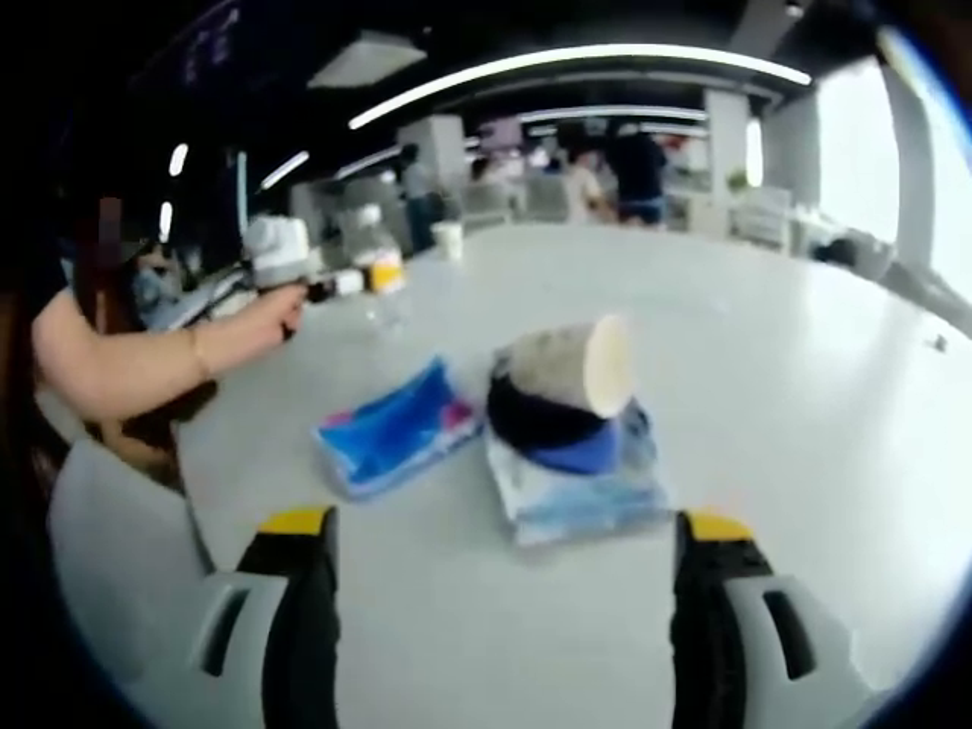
Question: A point one quarter of the way from the paper cup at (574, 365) toward the blue tissue pack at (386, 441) lies on which side of the paper cup, right or left?
Answer: Left.

Question: Is this statement false or true: the blue tissue pack is not to the right of the paper cup?
Answer: True.

